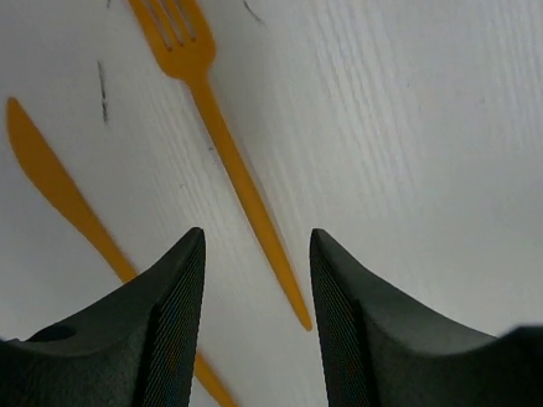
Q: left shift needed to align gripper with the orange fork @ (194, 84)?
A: yes
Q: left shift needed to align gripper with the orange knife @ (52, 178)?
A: yes
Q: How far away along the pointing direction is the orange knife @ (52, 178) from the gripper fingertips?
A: Around 47 mm to go.
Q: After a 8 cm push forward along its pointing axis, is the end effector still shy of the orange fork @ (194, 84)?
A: no
